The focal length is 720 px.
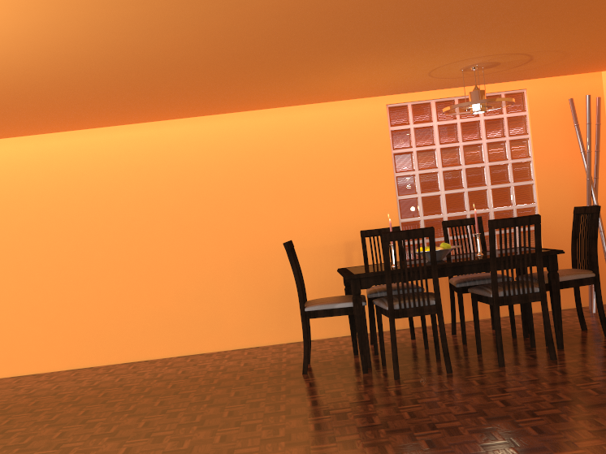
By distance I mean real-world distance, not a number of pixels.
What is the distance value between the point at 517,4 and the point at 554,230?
2816 mm

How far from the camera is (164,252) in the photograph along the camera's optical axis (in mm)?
5463

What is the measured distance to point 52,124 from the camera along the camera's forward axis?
4693mm

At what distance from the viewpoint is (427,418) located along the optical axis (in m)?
3.07

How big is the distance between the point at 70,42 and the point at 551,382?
262 cm

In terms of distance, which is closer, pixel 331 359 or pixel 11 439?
pixel 11 439

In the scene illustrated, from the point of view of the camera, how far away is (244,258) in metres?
5.47

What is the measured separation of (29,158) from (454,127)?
3206mm

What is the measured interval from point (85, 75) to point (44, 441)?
5.79 feet

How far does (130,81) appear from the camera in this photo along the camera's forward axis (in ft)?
12.2

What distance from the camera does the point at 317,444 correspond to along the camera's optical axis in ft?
9.48

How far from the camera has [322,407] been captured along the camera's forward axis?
3.46 m

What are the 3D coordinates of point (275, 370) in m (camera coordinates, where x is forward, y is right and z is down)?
(4.49, -0.17, 0.90)

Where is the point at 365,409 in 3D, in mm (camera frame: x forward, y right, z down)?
(3329, 291, 855)

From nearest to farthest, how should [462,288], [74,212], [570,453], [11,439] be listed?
[570,453] < [11,439] < [462,288] < [74,212]

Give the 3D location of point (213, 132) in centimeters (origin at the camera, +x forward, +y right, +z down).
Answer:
(547, -67, -71)

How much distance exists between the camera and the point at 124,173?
215 inches

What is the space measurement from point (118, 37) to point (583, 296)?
4.12 m

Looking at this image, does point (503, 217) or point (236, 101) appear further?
point (503, 217)

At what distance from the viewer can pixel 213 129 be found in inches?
215

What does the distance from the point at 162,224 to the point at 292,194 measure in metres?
1.01

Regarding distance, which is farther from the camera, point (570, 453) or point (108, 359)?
point (108, 359)

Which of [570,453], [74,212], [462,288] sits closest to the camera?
[570,453]
